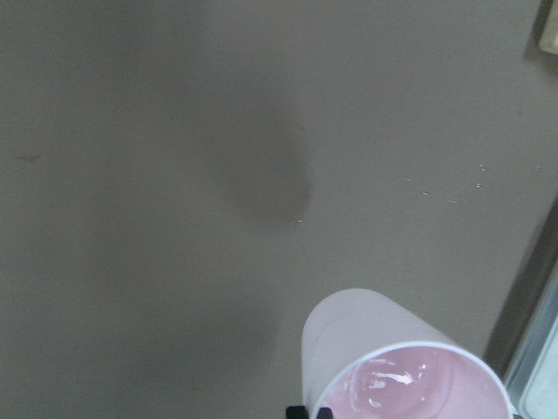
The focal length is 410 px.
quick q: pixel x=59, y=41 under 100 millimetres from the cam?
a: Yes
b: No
b
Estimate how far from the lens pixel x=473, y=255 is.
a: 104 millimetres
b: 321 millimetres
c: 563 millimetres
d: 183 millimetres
b
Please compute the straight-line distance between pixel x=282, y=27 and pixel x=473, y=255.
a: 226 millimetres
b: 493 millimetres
a
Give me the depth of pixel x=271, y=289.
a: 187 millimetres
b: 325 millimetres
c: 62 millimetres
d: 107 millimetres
b
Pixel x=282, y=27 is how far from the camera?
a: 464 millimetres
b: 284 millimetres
b
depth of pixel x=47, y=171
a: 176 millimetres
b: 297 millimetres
b
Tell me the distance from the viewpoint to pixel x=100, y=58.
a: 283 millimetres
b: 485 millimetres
a
